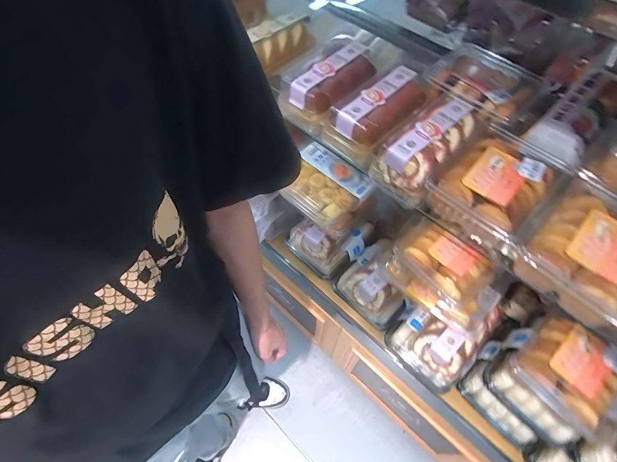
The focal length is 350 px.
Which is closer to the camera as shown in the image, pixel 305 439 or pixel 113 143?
pixel 113 143

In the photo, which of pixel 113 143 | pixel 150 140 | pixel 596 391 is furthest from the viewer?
pixel 596 391

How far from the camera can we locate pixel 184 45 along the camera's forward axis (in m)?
0.20

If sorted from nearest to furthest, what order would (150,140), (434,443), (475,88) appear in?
1. (150,140)
2. (475,88)
3. (434,443)

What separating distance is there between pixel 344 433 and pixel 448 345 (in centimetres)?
69.1

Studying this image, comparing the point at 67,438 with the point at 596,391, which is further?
the point at 596,391

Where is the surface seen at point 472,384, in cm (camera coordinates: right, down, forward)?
(32.3, 30.3, 68.6)

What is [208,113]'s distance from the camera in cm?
24.9

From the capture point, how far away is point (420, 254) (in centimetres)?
60.0

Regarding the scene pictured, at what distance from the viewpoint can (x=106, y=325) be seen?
241 millimetres

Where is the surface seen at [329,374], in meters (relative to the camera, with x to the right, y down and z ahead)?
(0.074, 0.504, 1.225)

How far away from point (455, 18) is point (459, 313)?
0.65 m

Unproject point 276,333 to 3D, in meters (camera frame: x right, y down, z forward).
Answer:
(-0.054, 0.174, 0.589)

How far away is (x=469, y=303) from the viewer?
62.2cm

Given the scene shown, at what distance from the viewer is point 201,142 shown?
0.852 feet

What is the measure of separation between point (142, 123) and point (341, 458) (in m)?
1.21

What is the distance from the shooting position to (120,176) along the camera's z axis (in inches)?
7.77

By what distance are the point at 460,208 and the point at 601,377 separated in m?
0.34

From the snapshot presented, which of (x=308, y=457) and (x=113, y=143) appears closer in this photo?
(x=113, y=143)

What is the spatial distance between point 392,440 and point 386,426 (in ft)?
0.13

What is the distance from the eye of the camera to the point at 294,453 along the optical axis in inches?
43.91

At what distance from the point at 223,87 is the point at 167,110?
47 millimetres

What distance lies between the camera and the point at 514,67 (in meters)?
0.65
